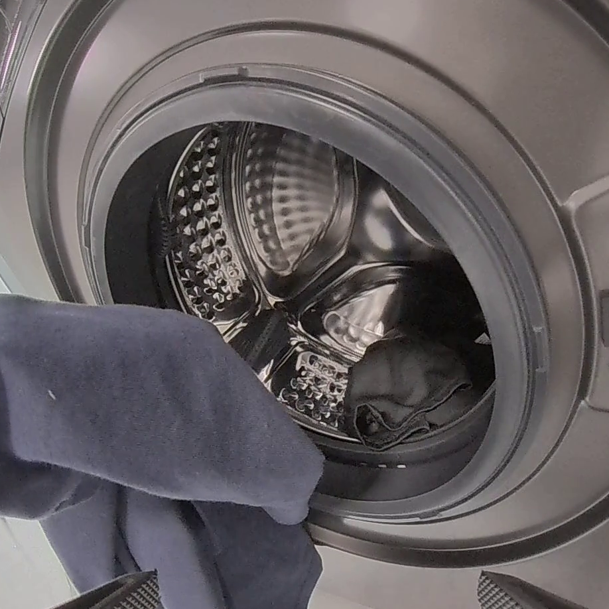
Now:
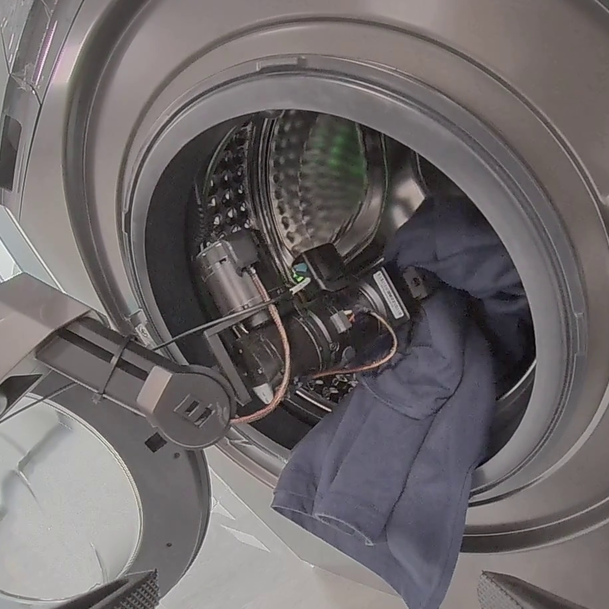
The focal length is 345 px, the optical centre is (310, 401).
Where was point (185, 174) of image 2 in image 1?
[145, 186]
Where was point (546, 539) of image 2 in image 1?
[520, 554]
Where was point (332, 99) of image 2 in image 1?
[274, 110]
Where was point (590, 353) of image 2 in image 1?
[553, 369]
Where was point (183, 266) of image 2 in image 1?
[148, 281]
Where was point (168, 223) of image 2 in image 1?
[129, 236]
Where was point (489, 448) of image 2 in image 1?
[454, 466]
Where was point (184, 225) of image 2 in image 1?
[147, 238]
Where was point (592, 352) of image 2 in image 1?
[555, 368]
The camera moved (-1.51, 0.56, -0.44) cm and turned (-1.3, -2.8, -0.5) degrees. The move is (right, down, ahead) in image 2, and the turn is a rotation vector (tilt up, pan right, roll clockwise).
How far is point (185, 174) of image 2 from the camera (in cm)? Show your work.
In image 1: (145, 186)
Lens distortion: too large to triangulate
Depth by eye ≈ 19.7 cm
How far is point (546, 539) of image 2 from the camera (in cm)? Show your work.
In image 1: (520, 554)
Lens distortion: too large to triangulate
Depth by eye ≈ 21.8 cm
